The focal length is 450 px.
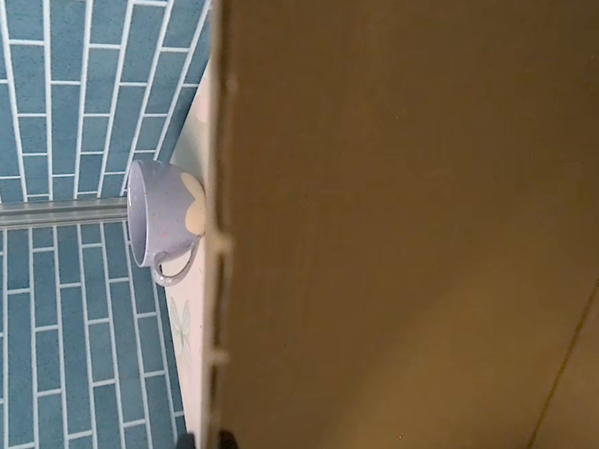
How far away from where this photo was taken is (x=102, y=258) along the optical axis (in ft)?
2.527

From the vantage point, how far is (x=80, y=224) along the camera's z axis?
2.537ft

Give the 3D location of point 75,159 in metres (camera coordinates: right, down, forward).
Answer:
(-0.348, -0.093, 0.652)

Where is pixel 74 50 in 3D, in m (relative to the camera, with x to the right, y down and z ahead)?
(-0.251, -0.182, 0.462)

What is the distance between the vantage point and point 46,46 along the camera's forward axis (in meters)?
0.443

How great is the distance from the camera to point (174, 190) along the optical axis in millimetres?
495

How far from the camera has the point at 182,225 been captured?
1.642 feet

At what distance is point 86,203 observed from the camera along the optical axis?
765 mm

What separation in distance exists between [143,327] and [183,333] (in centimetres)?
14.3

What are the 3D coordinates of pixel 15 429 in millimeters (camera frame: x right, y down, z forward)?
(-419, 285, 618)

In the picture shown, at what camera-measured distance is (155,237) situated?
480 millimetres

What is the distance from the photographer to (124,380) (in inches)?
28.27

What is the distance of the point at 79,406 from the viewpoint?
67.2 centimetres

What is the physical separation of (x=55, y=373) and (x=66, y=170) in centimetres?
30.2
